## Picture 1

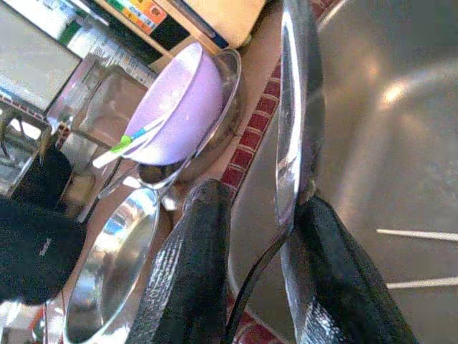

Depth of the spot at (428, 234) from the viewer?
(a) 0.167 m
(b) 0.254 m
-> b
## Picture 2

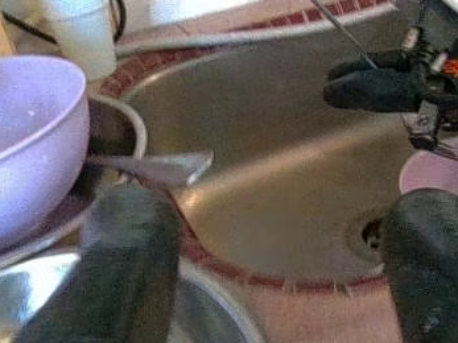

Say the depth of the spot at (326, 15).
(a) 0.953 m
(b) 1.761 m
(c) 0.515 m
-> c
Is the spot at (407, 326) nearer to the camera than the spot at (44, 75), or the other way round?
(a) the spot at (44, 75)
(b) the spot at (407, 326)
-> b
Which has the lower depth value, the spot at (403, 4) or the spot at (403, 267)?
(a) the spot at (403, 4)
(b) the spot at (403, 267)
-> b
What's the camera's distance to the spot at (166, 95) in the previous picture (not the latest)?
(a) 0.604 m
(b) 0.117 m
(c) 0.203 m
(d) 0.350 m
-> d
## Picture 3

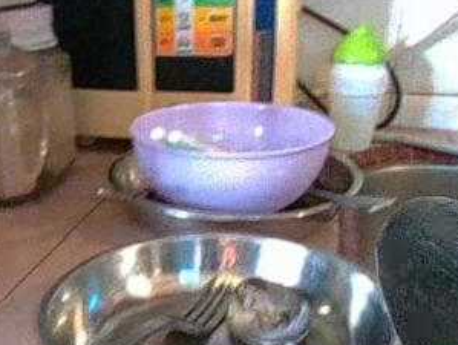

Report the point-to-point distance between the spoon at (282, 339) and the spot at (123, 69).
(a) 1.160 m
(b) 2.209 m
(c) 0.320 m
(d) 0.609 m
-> c
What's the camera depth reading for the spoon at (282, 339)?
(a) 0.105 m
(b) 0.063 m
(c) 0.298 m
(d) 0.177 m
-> c
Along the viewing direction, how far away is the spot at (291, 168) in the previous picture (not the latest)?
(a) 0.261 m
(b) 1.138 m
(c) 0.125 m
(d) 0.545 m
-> d
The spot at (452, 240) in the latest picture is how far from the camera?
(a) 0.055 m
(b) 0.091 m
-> b
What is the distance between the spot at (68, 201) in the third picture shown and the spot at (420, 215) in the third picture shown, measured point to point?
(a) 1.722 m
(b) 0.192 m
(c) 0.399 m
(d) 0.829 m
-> c
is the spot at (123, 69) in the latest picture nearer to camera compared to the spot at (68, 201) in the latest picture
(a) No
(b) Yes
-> a
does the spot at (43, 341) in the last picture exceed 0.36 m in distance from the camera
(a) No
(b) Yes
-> a
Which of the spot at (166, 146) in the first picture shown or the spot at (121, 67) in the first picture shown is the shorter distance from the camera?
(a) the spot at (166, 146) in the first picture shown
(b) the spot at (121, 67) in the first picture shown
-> a
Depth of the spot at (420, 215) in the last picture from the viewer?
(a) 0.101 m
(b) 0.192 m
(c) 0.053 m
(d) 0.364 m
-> a
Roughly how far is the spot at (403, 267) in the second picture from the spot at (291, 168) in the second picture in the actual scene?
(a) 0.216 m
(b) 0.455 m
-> b
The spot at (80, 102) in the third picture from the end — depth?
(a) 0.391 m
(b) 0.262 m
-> a
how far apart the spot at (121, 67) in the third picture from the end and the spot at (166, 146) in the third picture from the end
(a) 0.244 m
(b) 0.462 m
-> a
